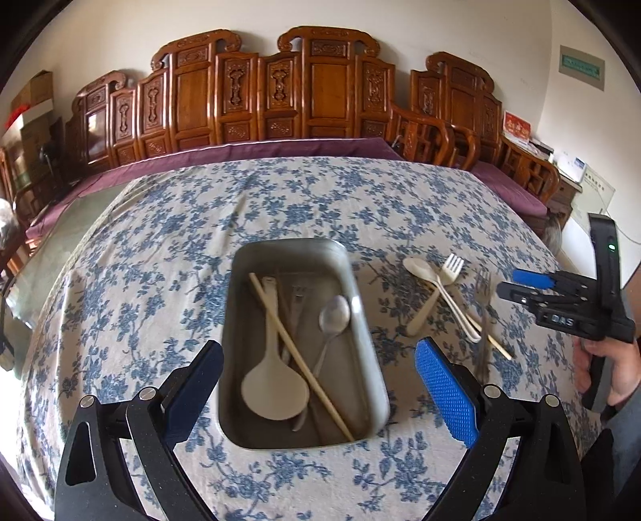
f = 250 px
Depth reading at point [374, 247]? No need to be exact.
about 36 centimetres

distance from camera to point [266, 109]? No need to be exact.
about 100 centimetres

How far back from the lens is point [180, 235]? No need to be exact.
about 36 centimetres

Estimate the distance between the camera and point [314, 215]. No need to be exact.
about 41 centimetres

Tell me how far into the scene point [358, 447] sits, measured from the camera. No need to be exact.
about 17 centimetres

Guess how far point [515, 288] is from the lens. No need to be exact.
about 20 centimetres

Quick one: depth of point [140, 433]? No need to be exact.
about 5 centimetres

